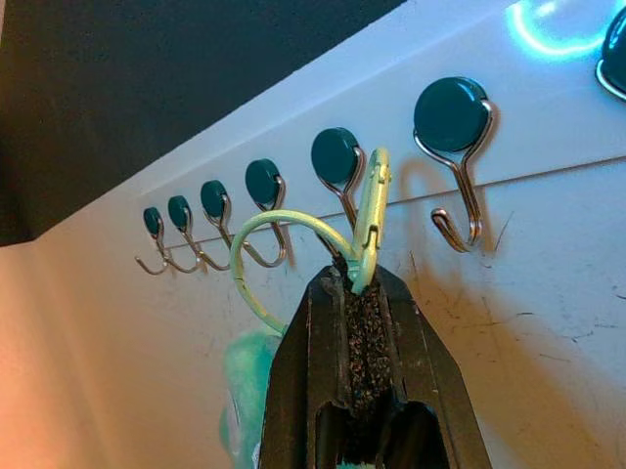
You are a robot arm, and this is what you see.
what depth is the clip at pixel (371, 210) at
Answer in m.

It's roughly 0.09 m from the lens.

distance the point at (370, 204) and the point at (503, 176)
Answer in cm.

Just about 4 cm.

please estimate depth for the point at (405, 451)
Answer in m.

0.07 m or so.

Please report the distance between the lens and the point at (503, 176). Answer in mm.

Approximately 96 mm.

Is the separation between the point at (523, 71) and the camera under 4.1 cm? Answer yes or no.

No

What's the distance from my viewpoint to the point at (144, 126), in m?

I'd estimate 0.25 m.

